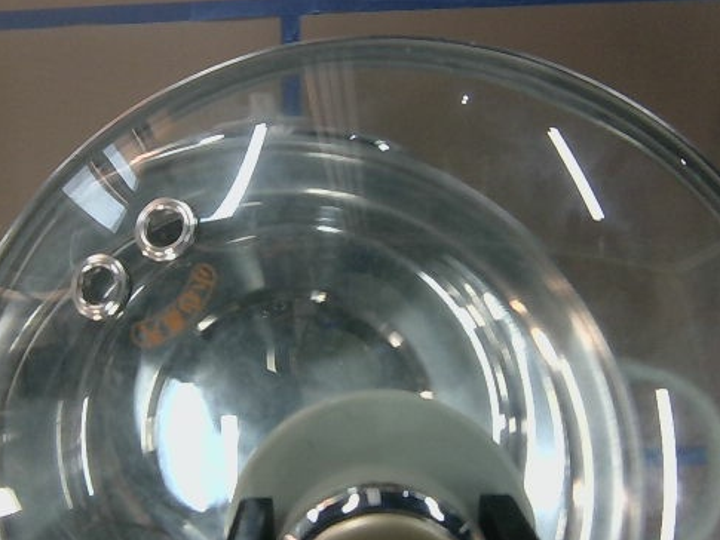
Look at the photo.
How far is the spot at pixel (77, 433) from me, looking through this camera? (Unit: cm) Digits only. 21.5
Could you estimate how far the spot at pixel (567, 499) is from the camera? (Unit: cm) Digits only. 23.3
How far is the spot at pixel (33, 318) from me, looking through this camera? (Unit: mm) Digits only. 193
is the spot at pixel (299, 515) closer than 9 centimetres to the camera No
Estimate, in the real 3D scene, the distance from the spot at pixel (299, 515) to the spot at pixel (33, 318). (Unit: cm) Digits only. 10.7
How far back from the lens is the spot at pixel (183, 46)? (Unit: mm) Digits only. 346
